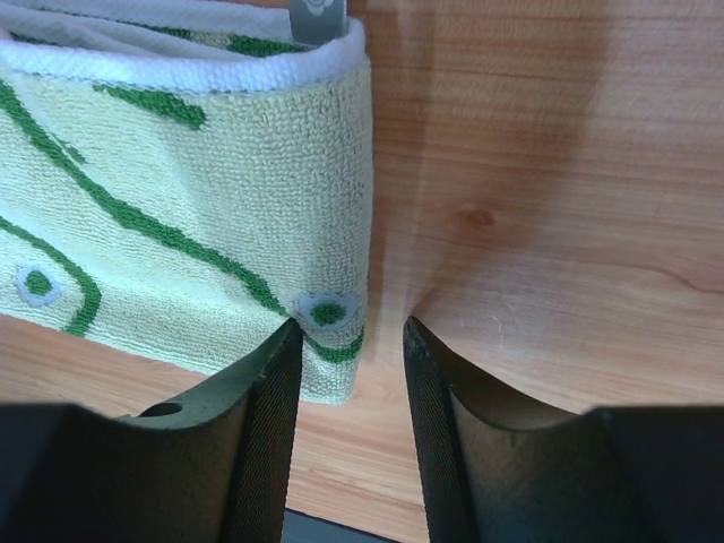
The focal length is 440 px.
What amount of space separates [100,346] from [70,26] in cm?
17.5

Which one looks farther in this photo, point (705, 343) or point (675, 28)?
point (705, 343)

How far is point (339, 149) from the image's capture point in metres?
0.090

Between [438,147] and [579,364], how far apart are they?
85 mm

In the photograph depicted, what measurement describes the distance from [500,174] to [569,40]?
0.102 feet

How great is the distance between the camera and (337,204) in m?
0.099

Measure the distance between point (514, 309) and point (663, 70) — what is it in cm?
7.0

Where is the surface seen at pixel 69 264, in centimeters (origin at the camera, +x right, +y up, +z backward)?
(-10.1, 0.2, -15.2)

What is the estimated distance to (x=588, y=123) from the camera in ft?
0.300

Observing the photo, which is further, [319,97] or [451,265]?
[451,265]

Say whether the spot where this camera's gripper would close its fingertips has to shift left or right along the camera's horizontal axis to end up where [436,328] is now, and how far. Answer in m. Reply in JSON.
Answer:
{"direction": "right", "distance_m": 0.027}

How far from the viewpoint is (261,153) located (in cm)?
8.9

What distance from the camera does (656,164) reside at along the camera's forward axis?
0.304 ft

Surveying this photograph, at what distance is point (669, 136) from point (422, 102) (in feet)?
0.168

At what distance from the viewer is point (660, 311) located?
4.57 inches

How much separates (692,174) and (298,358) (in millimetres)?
107

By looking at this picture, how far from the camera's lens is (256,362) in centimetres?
10.2

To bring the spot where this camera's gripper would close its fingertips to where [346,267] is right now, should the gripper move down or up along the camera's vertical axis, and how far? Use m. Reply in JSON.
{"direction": "up", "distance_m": 0.021}

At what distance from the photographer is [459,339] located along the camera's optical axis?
146 millimetres

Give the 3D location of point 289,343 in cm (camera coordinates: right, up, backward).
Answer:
(-1.8, -2.0, -11.9)

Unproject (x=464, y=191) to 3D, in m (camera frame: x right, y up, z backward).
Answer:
(0.027, 0.020, -0.110)

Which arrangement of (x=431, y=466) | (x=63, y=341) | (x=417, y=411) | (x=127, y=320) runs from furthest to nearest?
(x=63, y=341) > (x=127, y=320) > (x=417, y=411) > (x=431, y=466)

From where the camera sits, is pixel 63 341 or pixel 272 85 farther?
pixel 63 341

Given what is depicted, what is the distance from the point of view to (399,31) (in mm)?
90

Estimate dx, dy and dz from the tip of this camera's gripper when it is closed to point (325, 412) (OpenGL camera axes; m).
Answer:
(-0.014, -0.046, -0.054)

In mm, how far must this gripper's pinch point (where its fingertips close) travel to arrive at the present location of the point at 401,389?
41

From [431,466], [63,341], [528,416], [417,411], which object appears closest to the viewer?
[528,416]
